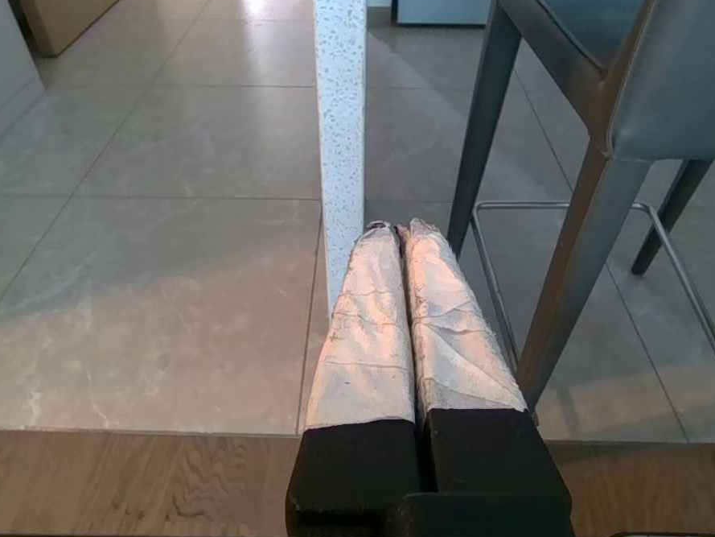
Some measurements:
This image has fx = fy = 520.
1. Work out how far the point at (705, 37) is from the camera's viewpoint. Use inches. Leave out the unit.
13.8
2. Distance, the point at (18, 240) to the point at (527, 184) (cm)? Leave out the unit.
123.1
